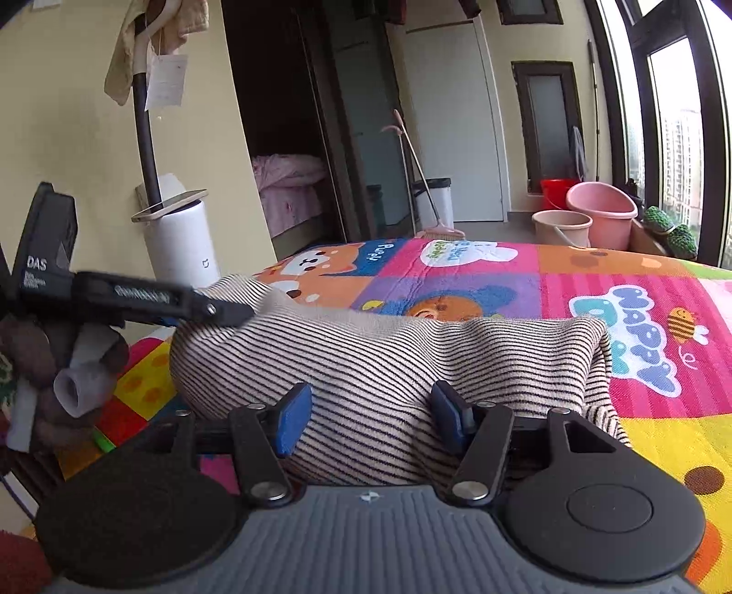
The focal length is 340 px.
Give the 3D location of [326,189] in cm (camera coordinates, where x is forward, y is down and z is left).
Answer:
(236.2, -87.3, 29.7)

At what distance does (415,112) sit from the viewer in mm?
2168

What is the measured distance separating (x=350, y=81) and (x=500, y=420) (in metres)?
1.949

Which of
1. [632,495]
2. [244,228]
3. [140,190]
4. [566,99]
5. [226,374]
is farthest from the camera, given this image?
[566,99]

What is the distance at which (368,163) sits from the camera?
1.906 m

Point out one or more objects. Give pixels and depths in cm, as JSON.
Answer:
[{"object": "white cylindrical appliance", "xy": [183, 247], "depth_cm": 51.3}, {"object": "blanket", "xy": [641, 320], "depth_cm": 22.7}]

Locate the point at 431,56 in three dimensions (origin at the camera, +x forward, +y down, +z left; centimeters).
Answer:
(189.0, -178.9, -44.8)

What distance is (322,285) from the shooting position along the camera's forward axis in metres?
0.432

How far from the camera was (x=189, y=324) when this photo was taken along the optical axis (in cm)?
20.6

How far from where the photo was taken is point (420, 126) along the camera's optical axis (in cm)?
221.2

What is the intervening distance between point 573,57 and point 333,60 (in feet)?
5.254

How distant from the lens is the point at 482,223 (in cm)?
233.7

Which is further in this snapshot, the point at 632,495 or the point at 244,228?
the point at 244,228

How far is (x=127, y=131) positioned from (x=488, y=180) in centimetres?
223.4

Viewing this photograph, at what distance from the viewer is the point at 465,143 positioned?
2145mm

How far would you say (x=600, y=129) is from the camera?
165.3cm

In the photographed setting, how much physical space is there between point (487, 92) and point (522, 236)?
103.4cm
